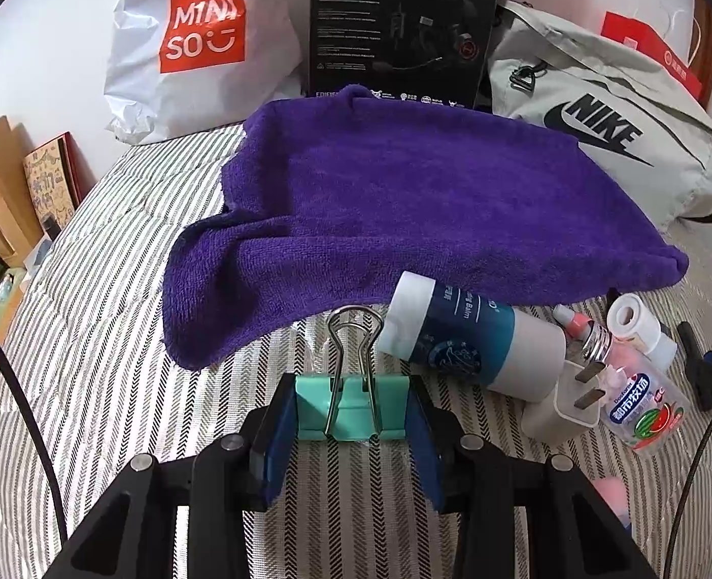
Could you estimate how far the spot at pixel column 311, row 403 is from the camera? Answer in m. About 0.107m
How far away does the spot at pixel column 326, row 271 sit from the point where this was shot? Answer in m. About 0.131m
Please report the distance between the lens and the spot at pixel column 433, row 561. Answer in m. About 0.080m
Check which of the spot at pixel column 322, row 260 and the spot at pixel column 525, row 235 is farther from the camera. The spot at pixel column 525, row 235
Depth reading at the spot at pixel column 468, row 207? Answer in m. About 0.205m
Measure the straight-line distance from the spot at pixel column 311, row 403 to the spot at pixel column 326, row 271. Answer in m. About 0.054m
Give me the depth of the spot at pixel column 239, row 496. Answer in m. About 0.058m
